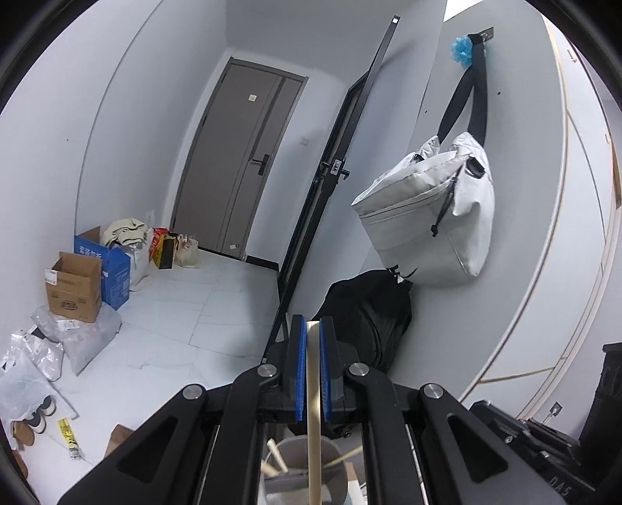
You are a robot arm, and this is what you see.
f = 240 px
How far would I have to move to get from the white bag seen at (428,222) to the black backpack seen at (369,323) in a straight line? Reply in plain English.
Roughly 21.9 cm in a straight line.
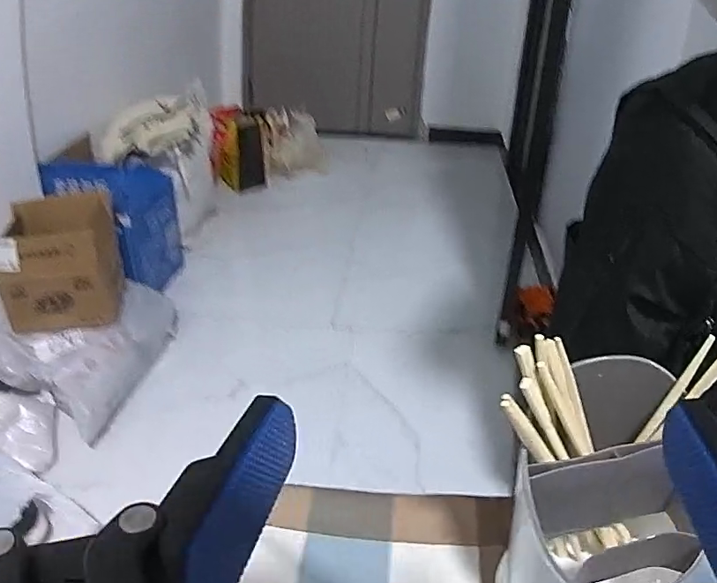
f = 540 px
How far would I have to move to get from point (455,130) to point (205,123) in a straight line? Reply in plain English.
Roughly 128.8 cm in a straight line.
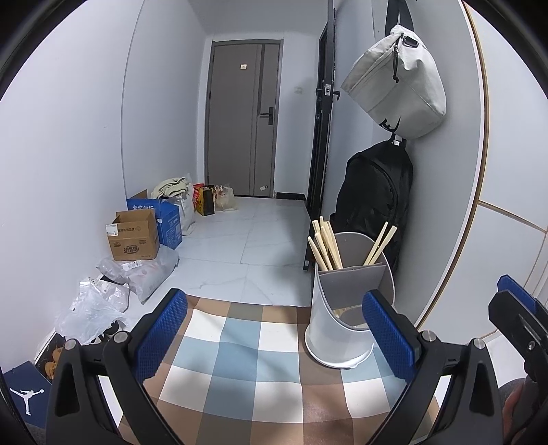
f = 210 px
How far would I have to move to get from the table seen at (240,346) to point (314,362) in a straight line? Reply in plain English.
Roughly 11.8 cm in a straight line.
